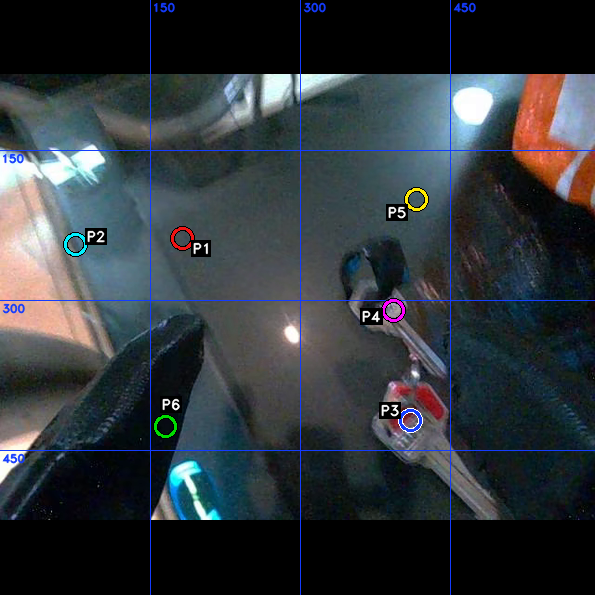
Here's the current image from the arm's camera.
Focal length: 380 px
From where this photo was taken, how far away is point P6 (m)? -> In this image, the depth of point P6 is roughly 0.078 metres.
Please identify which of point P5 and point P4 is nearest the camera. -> Comparing point P5 with point P4, the nearer to the camera is point P4.
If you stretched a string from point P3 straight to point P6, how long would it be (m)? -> The straight-line distance between point P3 and point P6 is 0.093 metres.
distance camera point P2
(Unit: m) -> From the viewpoint of this photo, point P2 is 0.180 metres away.
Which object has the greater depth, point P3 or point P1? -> Between point P3 and point P1, the more distant from the lens is point P1.
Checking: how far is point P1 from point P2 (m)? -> As the crow flies, point P1 to point P2 is 0.051 metres.
